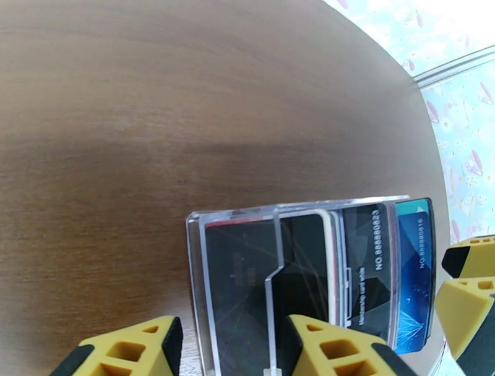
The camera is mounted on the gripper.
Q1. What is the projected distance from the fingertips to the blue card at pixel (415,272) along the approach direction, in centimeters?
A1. It's 1.8 centimeters.

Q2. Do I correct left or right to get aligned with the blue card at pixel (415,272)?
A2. For the blue card at pixel (415,272), it's right.

